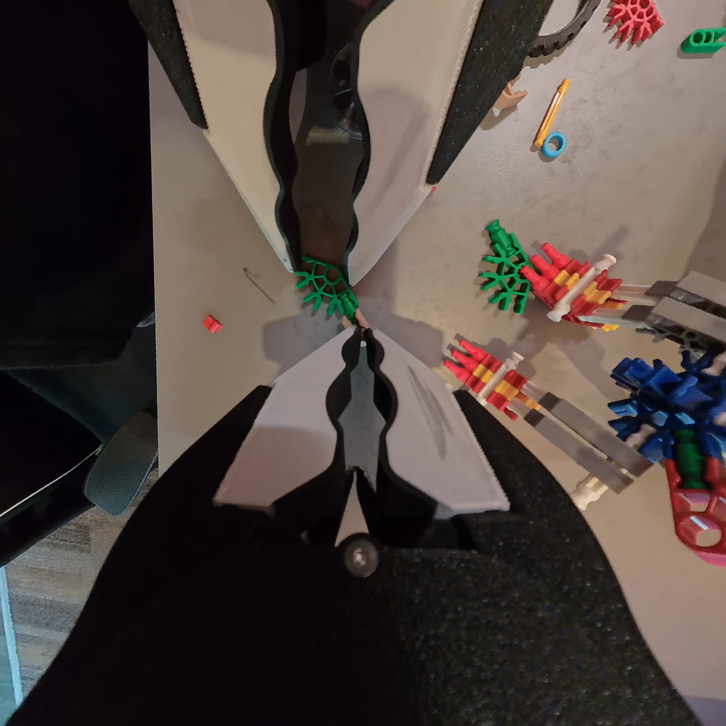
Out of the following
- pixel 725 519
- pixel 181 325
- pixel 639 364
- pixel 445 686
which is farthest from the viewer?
pixel 181 325

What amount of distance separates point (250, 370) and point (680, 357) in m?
0.223

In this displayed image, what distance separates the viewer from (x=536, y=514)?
62mm

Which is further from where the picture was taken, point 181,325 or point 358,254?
point 181,325

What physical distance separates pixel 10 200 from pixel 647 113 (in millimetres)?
278

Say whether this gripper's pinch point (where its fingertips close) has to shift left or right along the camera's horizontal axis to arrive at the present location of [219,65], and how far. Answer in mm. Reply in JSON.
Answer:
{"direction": "left", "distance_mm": 38}

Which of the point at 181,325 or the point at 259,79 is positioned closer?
the point at 259,79

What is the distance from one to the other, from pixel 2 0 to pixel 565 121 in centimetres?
22.6

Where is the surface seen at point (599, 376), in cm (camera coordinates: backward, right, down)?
(-15.8, 12.3, 0.7)

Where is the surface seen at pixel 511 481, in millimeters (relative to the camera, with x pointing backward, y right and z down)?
(-69, 34, 27)

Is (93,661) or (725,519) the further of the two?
(725,519)

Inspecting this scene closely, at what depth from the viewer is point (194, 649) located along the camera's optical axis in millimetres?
41

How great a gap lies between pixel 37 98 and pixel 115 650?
0.201 m

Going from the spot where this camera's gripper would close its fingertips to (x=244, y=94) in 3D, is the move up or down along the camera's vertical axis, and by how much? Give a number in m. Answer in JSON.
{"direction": "up", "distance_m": 0.059}

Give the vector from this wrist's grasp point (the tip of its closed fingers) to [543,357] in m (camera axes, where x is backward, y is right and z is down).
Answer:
(-0.005, 0.093, 0.012)

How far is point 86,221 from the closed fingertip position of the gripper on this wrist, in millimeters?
154

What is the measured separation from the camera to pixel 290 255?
133 millimetres

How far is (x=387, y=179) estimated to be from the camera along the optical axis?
9.6 centimetres

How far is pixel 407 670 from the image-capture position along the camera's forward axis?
40 millimetres

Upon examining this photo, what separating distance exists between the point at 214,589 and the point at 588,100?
212mm

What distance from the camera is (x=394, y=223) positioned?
0.358 ft

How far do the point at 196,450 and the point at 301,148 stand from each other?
142 mm

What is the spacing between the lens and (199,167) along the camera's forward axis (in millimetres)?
149

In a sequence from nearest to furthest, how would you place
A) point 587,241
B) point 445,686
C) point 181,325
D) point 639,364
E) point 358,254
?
point 445,686 < point 639,364 < point 358,254 < point 587,241 < point 181,325

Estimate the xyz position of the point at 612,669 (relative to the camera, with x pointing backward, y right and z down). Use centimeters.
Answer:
(-4.0, 3.3, 4.0)

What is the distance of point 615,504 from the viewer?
0.172m

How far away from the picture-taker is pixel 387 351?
11.5cm
